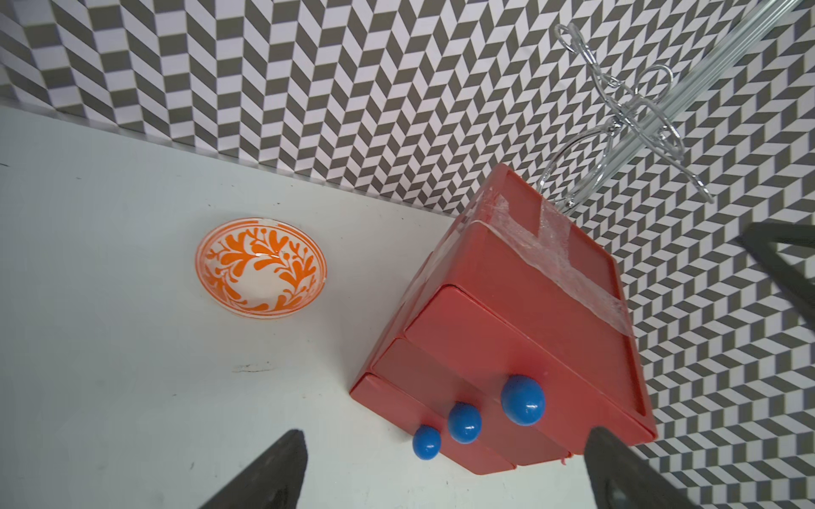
Left or right of the claw is the orange-patterned bowl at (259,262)? -> left
left shift needed to align gripper with the red plastic chest? -> no
How far must I push the gripper forward so the fingertips line up with the orange-patterned bowl? -> about 0.235 m
tcp to the red plastic chest along the approach axis, how far -> about 0.088 m
